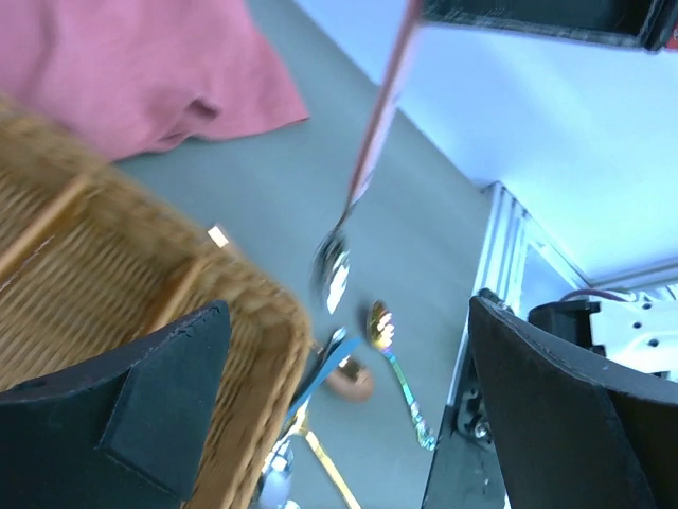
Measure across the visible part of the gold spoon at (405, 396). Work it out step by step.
True span: about 15.6 cm
Edge pixels: (373, 306), (423, 447)
Span in pixels = sqrt((423 - 373)^2 + (447 - 306)^2) = 150 px
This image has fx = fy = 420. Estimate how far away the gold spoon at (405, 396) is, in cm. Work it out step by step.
Depth = focal length * true span / span in pixels = 420 * 15.6 / 150 = 43.7 cm
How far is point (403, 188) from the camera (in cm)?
53.9
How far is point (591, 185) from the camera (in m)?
0.64
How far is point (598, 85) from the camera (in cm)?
52.1
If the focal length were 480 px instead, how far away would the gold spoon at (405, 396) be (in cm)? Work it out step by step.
Depth = focal length * true span / span in pixels = 480 * 15.6 / 150 = 49.9 cm
